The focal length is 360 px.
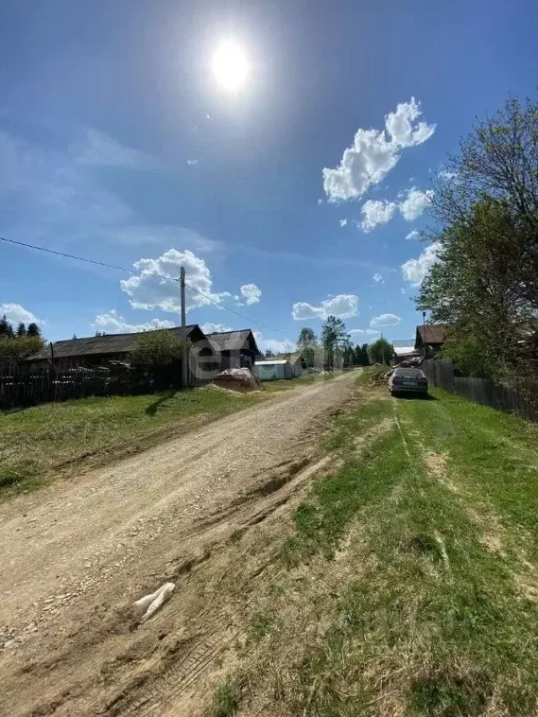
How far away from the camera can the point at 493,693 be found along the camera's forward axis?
2136 millimetres

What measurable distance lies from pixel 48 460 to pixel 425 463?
771 cm

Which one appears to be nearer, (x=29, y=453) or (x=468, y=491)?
(x=468, y=491)

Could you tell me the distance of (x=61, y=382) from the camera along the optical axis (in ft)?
53.2

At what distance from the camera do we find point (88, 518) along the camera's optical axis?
508 cm

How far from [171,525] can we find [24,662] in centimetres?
216

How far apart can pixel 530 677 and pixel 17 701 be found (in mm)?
3305

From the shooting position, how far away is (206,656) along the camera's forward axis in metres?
2.61

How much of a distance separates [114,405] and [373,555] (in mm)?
13289

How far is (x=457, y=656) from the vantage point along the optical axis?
2.38 m

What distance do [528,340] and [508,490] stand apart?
633 centimetres

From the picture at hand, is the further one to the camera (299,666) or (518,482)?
(518,482)

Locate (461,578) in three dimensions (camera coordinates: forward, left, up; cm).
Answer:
(327, -175, -200)

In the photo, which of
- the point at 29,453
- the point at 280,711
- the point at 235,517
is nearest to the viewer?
the point at 280,711

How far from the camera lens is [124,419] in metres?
11.8

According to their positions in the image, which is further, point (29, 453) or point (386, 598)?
point (29, 453)

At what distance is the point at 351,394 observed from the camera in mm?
19293

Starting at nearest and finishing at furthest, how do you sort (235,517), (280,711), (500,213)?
1. (280,711)
2. (235,517)
3. (500,213)

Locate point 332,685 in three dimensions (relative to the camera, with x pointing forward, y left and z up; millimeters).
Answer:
(2263, -398, -2058)

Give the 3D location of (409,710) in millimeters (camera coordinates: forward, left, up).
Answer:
(2079, -813, -2038)

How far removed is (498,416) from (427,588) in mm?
10712

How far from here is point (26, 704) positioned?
7.73ft

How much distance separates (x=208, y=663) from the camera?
2.55 meters
